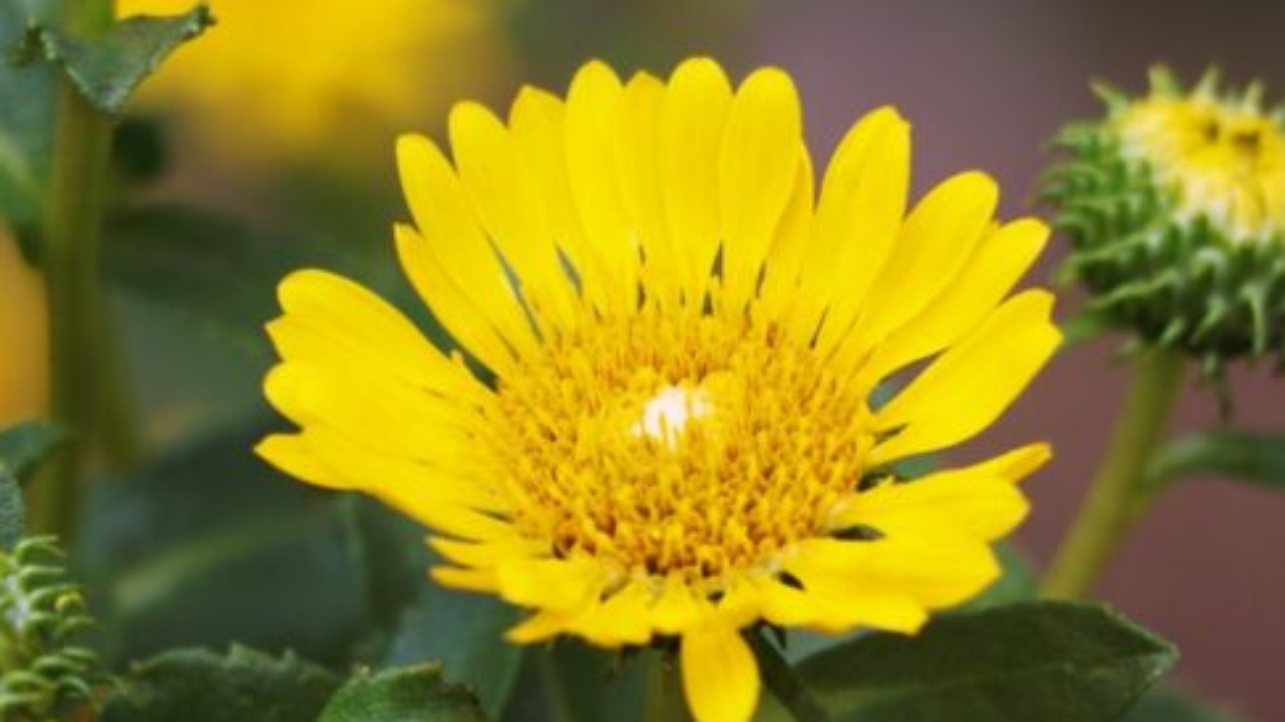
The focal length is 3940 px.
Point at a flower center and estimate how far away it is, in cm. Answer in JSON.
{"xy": [678, 442], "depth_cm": 22.4}
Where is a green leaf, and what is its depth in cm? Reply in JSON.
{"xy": [984, 675], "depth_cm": 22.0}
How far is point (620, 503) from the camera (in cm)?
22.2
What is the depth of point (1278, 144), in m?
0.24
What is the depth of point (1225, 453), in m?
0.25
